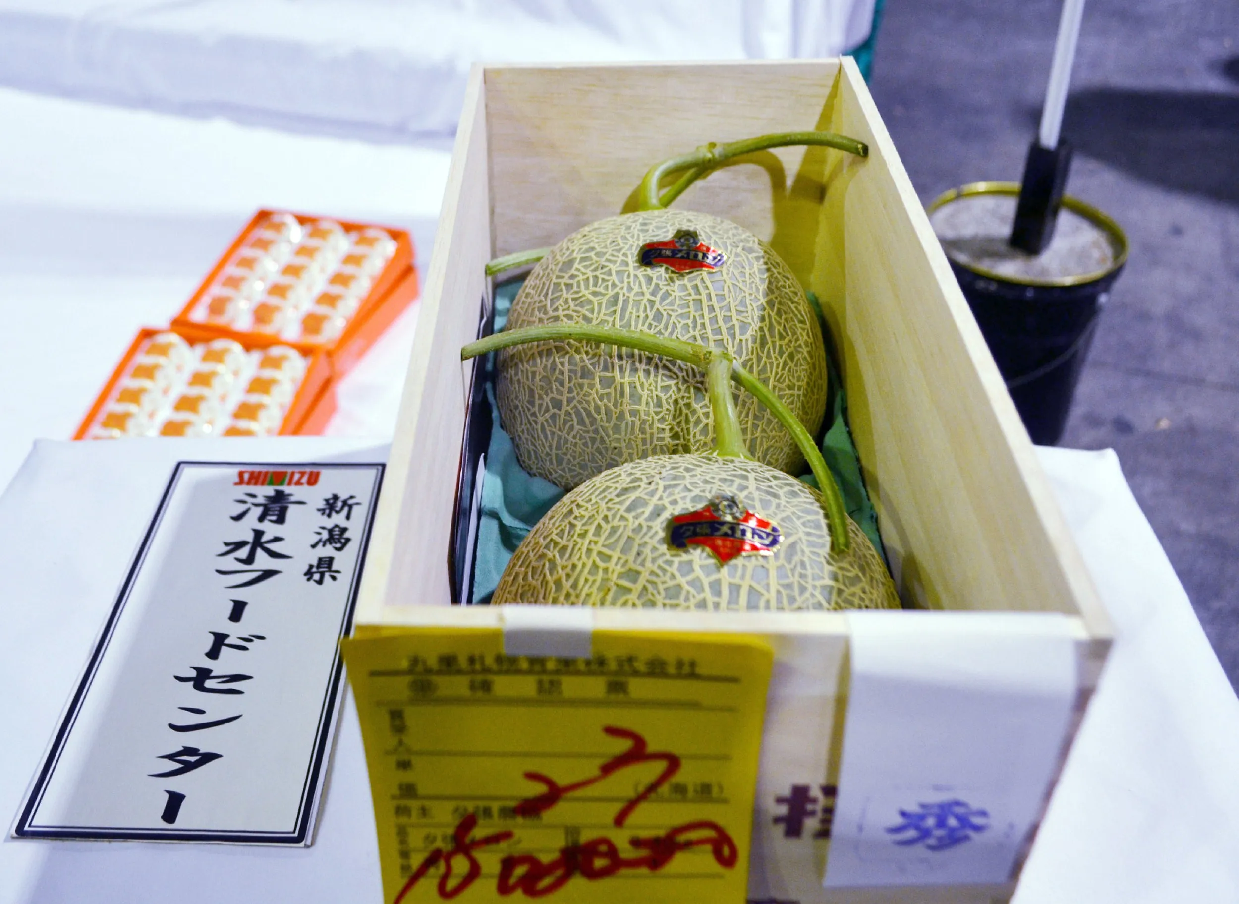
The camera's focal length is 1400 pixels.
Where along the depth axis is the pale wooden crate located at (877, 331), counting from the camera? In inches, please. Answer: 23.3 inches
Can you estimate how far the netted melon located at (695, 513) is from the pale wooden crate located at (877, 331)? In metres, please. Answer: 0.155 metres
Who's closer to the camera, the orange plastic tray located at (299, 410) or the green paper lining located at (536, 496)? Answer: the green paper lining
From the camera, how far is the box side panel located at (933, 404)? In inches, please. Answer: 20.3 inches
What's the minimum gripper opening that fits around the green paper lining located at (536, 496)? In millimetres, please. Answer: 166 millimetres
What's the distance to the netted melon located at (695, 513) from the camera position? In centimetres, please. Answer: 48.4 centimetres
